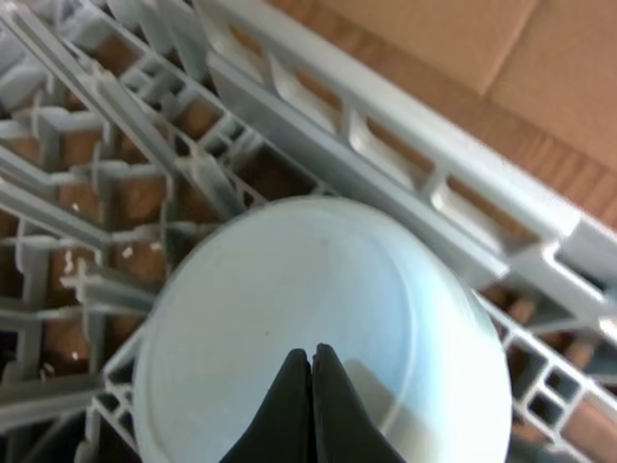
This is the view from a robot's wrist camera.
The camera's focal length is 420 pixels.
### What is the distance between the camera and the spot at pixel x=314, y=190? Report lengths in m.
Depth: 0.223 m.

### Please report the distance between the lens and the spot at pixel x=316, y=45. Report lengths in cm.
14.2 cm from the camera.

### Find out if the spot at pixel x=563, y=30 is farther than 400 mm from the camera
No.

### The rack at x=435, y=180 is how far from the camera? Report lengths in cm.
Close to 14.7 cm.

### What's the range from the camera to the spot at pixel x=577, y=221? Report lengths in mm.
120 mm, roughly.

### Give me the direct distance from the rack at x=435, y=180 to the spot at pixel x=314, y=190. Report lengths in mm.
It comes to 87 mm.

